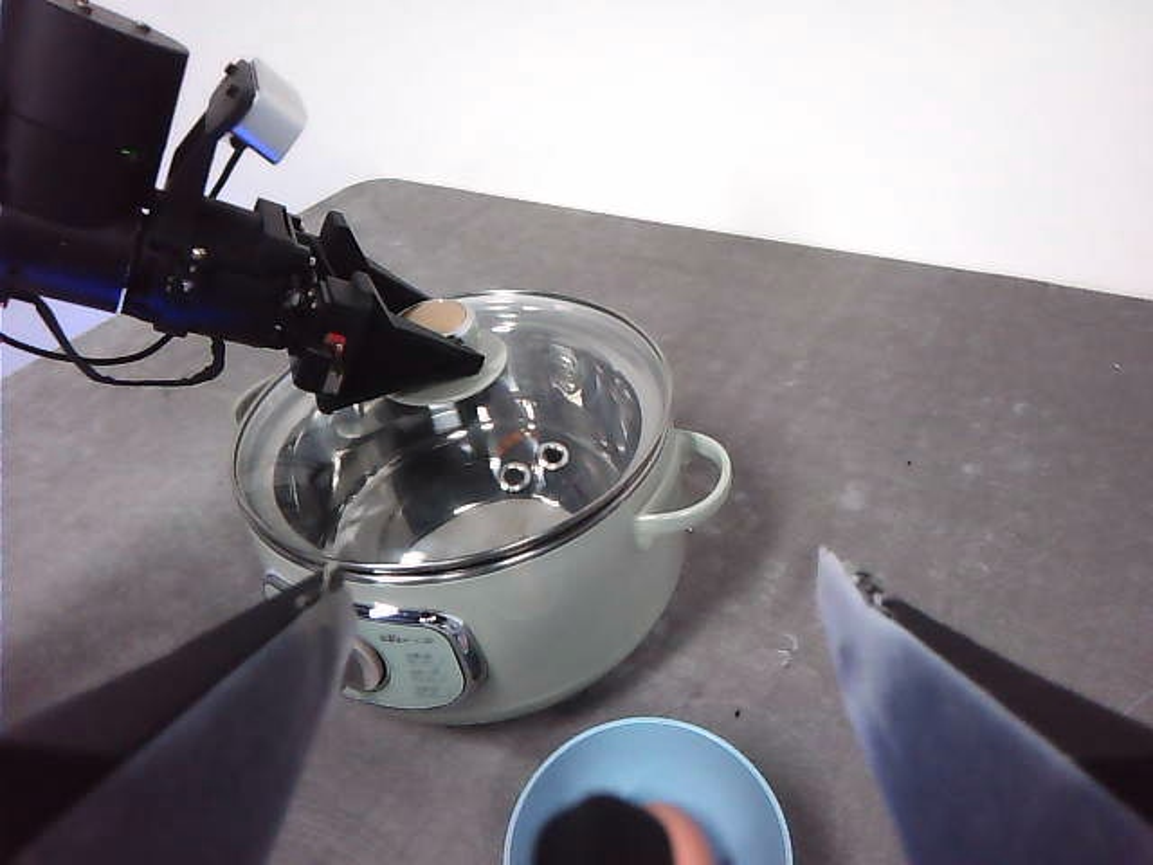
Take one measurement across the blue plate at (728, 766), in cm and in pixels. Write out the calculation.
Physical size ≈ 10.9 cm
Opposite edges: (523, 791), (771, 791)
Apparent size = 771 - 523 = 248 px
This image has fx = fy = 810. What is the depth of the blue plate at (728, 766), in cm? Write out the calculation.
Depth = focal length * physical size / apparent size = 810 * 10.9 / 248 = 35.6 cm
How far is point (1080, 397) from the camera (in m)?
0.61
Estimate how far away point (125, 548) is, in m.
0.59
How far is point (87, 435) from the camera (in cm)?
69.7
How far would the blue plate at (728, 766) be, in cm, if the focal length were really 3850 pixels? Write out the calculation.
Depth = focal length * physical size / apparent size = 3850 * 10.9 / 248 = 169.2 cm
